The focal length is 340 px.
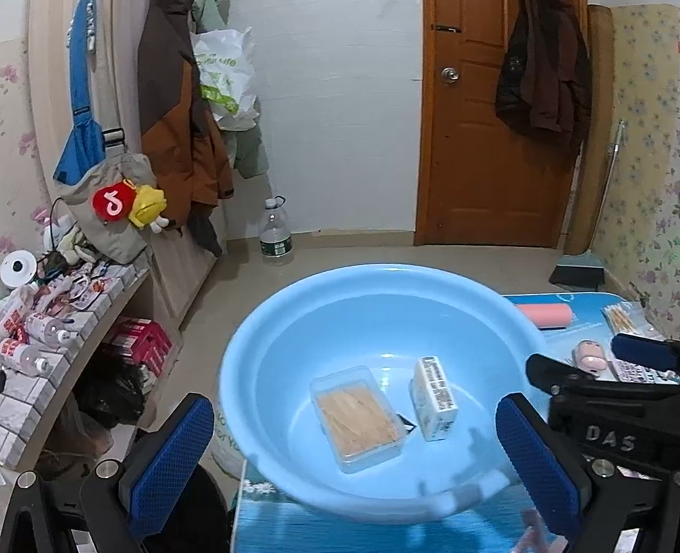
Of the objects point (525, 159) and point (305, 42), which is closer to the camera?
point (305, 42)

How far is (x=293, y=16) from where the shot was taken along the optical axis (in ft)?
3.75

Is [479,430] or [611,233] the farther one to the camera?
[611,233]

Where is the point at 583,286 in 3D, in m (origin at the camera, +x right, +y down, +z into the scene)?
(1.191, 0.031, 1.342)

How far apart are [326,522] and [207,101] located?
1.08 m

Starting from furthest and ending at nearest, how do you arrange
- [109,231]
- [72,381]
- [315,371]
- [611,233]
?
[611,233], [109,231], [72,381], [315,371]

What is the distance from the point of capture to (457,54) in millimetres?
1219

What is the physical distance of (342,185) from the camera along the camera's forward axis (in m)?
1.60

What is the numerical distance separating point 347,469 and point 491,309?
0.631 feet

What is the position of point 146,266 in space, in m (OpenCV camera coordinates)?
(-0.606, -0.040, 0.932)

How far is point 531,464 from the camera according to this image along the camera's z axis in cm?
7.3

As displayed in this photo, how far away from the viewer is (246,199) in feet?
5.36

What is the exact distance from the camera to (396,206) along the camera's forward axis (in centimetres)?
165.8

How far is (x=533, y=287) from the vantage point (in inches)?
55.46

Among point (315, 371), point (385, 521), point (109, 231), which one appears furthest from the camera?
point (109, 231)

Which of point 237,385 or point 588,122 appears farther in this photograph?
point 588,122

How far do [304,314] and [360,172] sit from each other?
1.36 meters

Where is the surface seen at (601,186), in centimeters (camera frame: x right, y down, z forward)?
(129.0, -47.3, 126.0)

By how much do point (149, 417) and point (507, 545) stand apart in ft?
3.38

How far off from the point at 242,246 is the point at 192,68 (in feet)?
3.54

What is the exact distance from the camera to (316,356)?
326 mm

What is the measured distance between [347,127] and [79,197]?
1.15 metres

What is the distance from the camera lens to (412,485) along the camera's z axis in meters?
0.23
